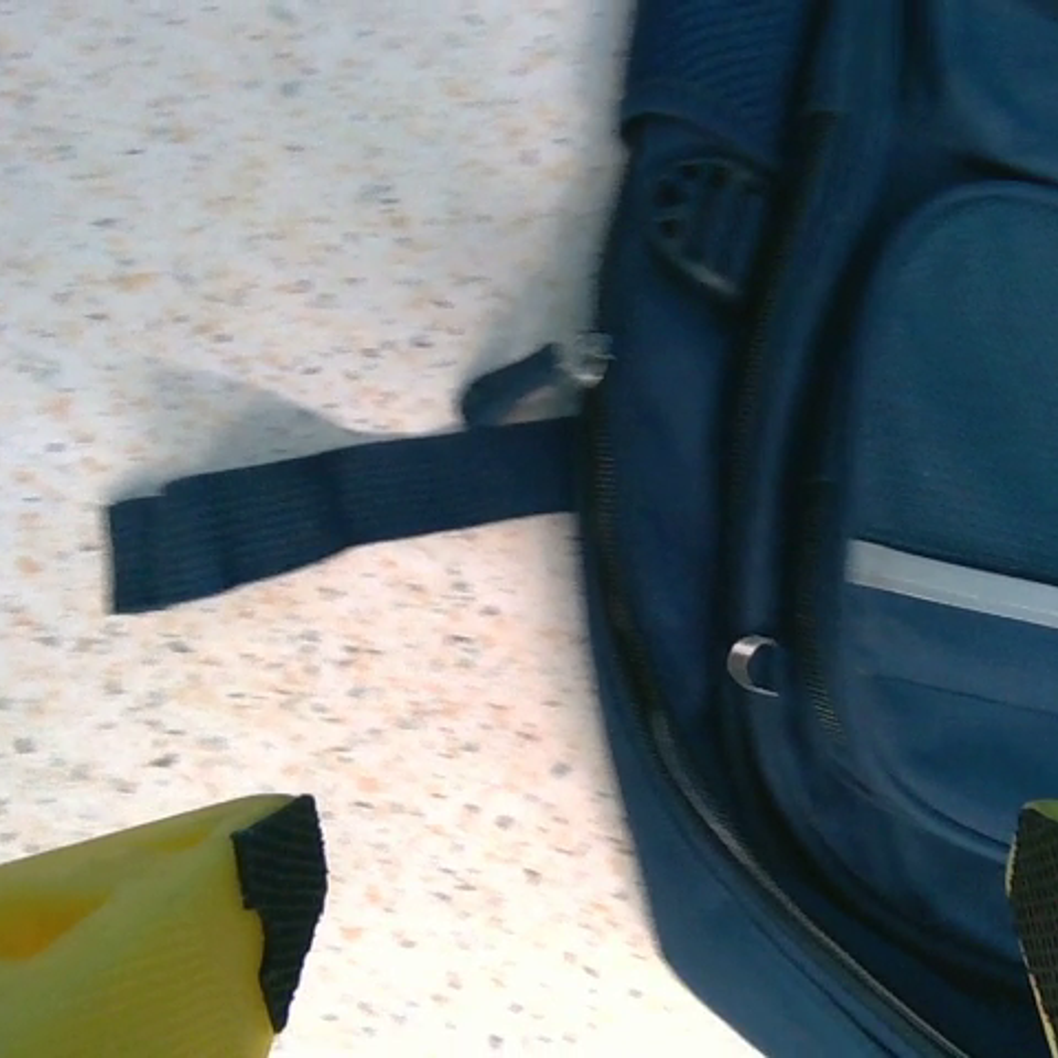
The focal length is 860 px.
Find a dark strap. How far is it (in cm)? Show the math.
Location: (214, 534)
Edges: (329, 452), (352, 546)
Size in the image = sqrt((352 - 329)**2 + (546 - 452)**2) = 97 px
Real size ~ 2.3 cm
Distance = focal length * real size / size in the image = 860 * 2.3 / 97 = 20.4 cm
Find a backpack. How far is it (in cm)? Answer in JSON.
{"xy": [948, 457], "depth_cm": 19.5}
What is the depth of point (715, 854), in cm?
19.0
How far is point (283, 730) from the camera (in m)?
0.20
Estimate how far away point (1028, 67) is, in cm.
21.4
